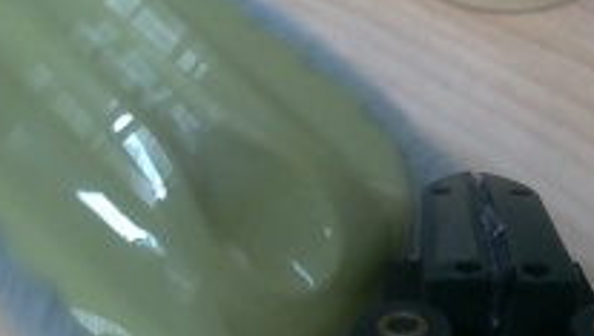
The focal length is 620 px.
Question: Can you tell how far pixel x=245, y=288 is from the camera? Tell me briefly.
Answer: It's about 9.5 centimetres away.

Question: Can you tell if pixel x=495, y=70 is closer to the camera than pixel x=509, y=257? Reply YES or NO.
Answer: NO.

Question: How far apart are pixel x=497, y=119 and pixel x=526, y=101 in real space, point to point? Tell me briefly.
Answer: It comes to 0.9 centimetres.

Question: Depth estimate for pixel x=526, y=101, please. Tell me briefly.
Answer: Roughly 14.6 centimetres.

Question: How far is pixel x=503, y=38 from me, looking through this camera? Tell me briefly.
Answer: 15.6 centimetres from the camera.

